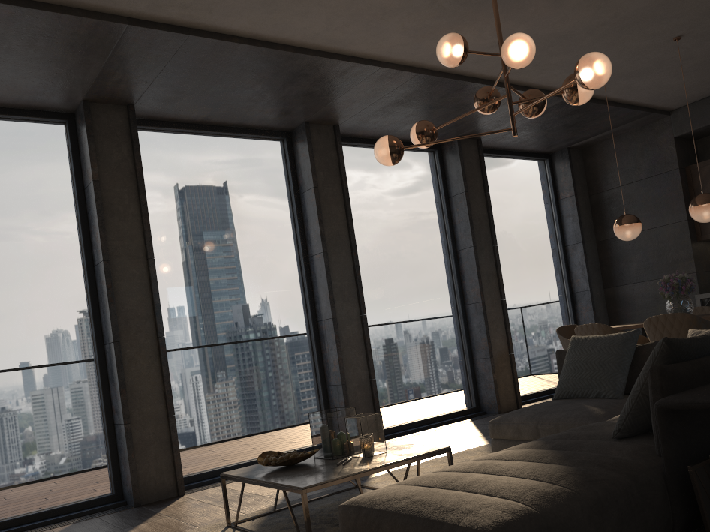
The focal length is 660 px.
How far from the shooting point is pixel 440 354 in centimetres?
697

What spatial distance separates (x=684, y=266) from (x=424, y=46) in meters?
4.36

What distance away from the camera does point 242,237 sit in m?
5.89

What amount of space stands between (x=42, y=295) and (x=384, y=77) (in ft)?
10.1

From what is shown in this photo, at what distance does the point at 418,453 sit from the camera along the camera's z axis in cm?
340

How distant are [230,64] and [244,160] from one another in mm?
1336

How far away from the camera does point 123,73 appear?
471 cm

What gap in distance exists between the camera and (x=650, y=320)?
4902mm

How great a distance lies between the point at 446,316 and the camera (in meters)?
7.11

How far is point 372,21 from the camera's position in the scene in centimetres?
457

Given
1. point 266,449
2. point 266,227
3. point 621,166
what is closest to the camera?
point 266,449

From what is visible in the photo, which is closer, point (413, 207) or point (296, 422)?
point (296, 422)

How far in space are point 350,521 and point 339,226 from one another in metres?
4.00

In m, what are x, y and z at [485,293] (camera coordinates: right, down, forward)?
(1.41, 0.29, 7.13)

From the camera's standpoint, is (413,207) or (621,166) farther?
(621,166)

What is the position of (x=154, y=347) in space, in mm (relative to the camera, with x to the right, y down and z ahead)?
(-1516, 613, 4993)

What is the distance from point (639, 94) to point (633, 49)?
4.40ft

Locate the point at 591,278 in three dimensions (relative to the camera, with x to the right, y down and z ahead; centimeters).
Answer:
(295, 15, 825)

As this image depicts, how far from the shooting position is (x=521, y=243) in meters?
8.01

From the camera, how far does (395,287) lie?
22.2ft

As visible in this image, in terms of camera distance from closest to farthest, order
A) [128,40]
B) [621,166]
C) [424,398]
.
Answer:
1. [128,40]
2. [424,398]
3. [621,166]

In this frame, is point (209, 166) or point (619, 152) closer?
point (209, 166)

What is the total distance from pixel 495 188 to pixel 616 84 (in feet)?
6.09
